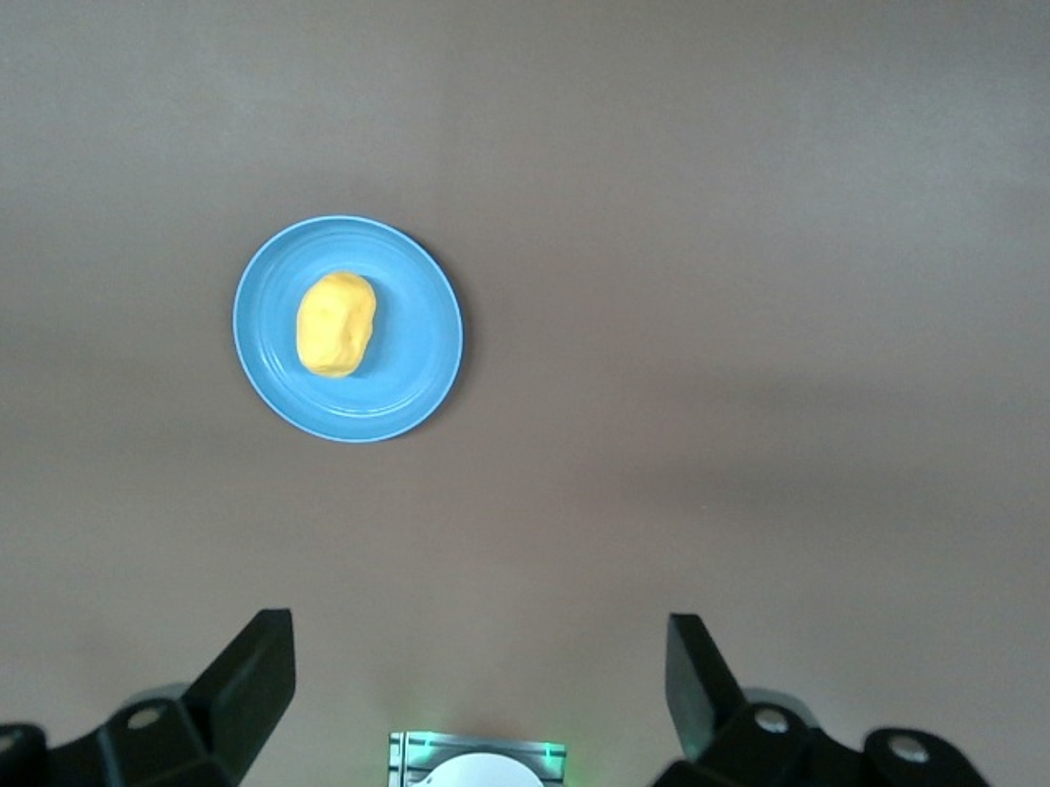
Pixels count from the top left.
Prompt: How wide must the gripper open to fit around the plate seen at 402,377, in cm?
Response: 20.1

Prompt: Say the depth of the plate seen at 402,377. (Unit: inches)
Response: 22.7

